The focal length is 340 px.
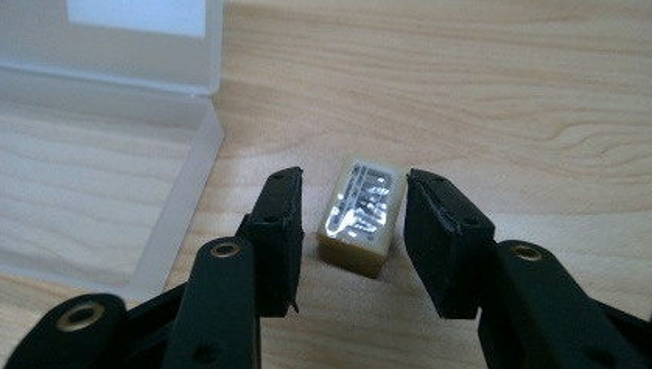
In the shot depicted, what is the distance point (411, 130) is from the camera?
139 millimetres

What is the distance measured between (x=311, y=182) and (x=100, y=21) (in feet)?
0.331

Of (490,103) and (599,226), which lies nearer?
(599,226)

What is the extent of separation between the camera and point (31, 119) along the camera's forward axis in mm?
146

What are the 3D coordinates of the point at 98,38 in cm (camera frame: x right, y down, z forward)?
(-8.8, -5.6, 12.9)

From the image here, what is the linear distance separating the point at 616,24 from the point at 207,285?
217 mm

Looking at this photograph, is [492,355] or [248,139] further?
[248,139]

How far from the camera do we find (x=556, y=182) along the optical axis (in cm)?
12.6

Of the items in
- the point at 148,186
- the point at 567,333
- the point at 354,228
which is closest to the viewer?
the point at 567,333

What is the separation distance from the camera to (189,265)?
0.115 m

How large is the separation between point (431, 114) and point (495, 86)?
0.034 m

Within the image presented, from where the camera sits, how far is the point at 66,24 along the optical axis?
130 millimetres

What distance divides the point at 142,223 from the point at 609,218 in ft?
0.550

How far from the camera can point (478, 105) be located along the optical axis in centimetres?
14.4

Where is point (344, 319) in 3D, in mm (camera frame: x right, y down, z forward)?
(6, 43, 106)

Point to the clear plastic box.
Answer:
(97, 145)

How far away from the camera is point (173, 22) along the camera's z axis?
12.2cm

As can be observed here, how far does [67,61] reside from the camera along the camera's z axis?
135 millimetres
